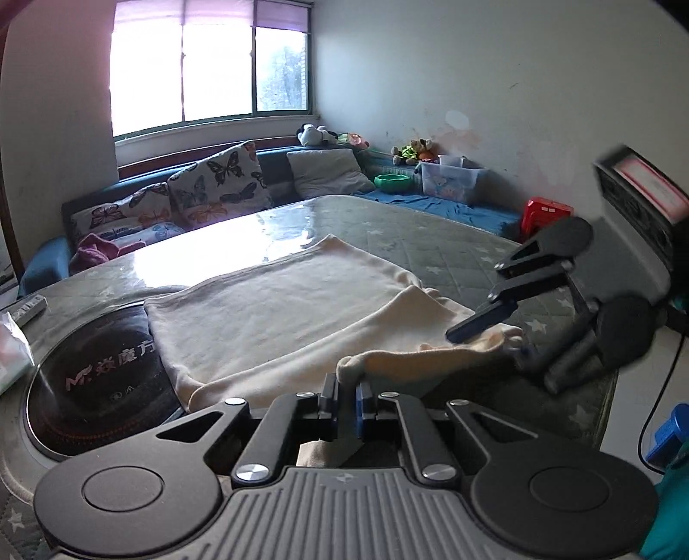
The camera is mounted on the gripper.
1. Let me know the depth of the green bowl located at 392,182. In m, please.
About 2.14 m
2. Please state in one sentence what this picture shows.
The picture shows gripper jaws holding a cream-coloured cloth on a covered table, with a second gripper at the right.
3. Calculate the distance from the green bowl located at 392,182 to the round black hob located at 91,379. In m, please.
About 2.21 m
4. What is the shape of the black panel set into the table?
The black panel is round.
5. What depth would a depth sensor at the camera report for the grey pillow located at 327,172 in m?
About 2.23 m
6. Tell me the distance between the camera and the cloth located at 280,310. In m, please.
About 0.32 m
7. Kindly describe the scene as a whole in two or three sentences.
A cream-coloured fabric item lies on a table with a grey-green, star-patterned covering, and a gripper in the foreground holds its near edge while another gripper reaches in from the right. A round black panel is set into the table on the left. Behind the table are a blue sofa with pillows, several stuffed toys and a bright window.
